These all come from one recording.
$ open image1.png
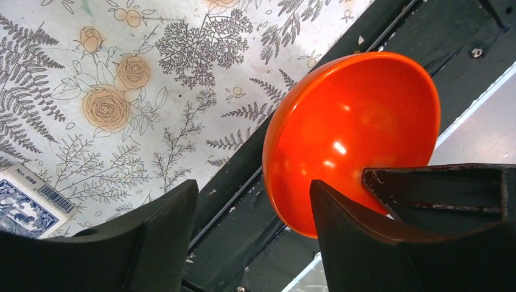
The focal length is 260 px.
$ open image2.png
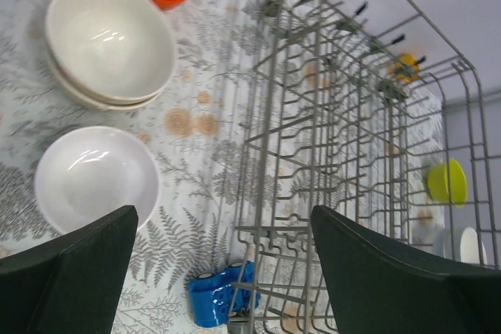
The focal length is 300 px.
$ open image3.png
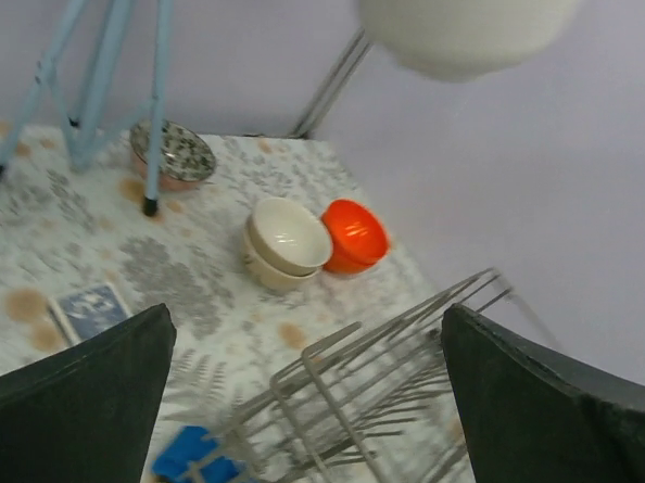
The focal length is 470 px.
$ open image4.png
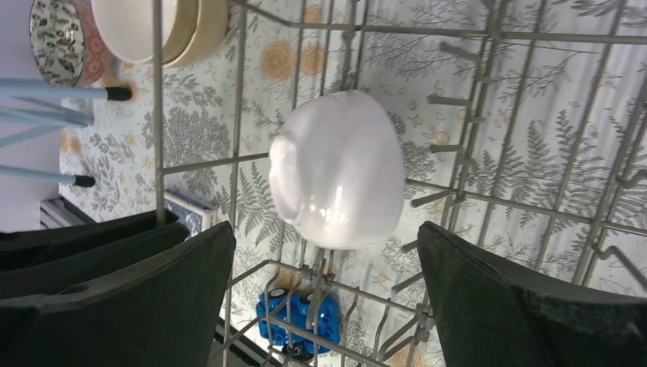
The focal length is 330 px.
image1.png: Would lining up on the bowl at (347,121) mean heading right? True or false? true
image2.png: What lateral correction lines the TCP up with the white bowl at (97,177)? left: 142 mm
